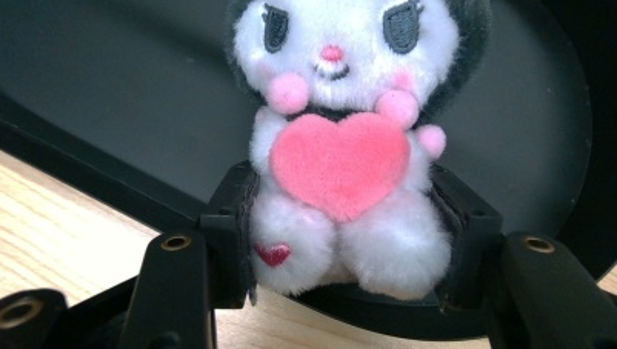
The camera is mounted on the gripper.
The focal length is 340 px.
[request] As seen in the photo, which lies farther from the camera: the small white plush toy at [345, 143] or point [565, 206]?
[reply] Point [565, 206]
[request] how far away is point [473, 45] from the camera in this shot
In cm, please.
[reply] 7.5 cm
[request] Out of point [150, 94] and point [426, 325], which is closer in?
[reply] Point [426, 325]
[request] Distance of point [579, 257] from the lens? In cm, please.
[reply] 11.3 cm
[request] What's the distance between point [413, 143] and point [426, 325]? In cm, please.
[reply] 6.8 cm
